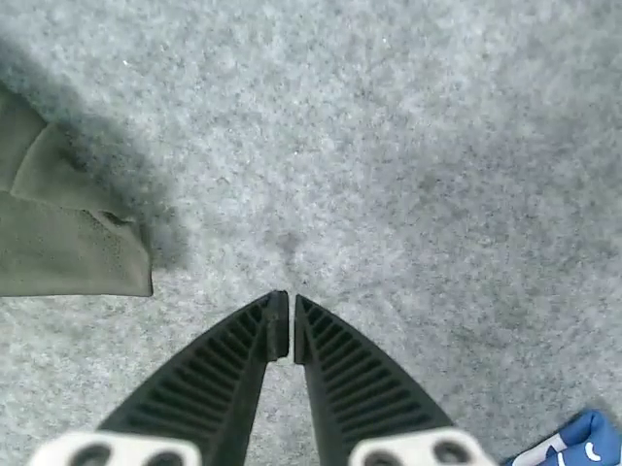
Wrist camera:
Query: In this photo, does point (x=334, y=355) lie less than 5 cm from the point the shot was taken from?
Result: no
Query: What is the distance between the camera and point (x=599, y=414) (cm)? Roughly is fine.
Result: around 21 cm
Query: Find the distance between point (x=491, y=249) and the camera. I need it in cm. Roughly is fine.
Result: around 18 cm
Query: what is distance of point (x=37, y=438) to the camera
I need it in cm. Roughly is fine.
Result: around 21 cm
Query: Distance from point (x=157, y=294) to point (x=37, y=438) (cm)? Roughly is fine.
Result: around 10 cm
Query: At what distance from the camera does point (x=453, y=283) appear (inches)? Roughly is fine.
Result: around 7 in
